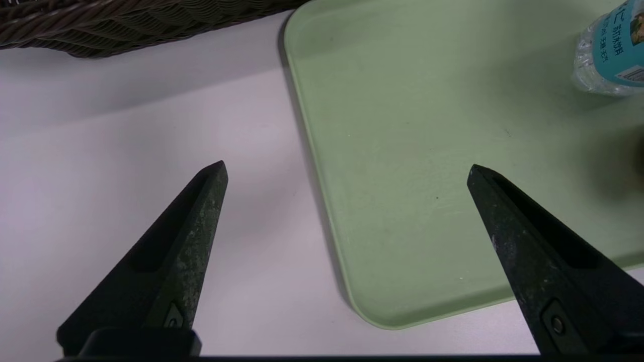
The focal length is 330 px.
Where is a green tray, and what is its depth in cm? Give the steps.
Position in the image: (436, 93)
Edge pixels: (318, 174), (616, 99)
Apparent size = sqrt((616 - 318)^2 + (174 - 99)^2) = 307 px
Physical size: about 25.1 cm
Depth = focal length * physical size / apparent size = 330 * 25.1 / 307 = 27.0 cm
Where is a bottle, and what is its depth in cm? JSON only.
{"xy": [609, 53], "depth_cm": 22.8}
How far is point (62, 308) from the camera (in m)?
0.257
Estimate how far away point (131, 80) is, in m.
0.275
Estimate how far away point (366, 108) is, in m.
0.266
